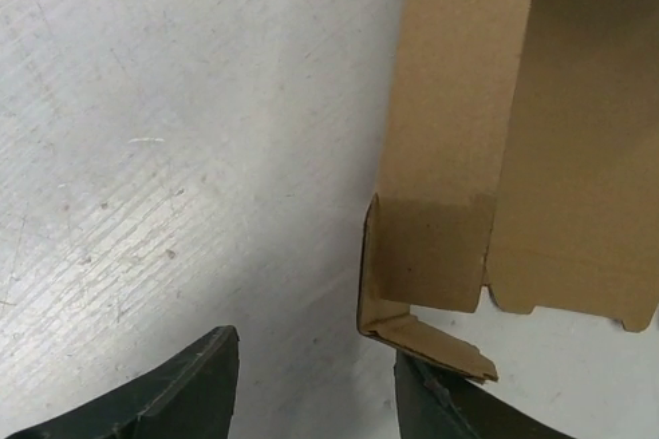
Measure how far the small brown cardboard box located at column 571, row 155 is from the gripper's fingertips. Report lengths in inches. Roughly is fine. Write numbers in words.

five inches

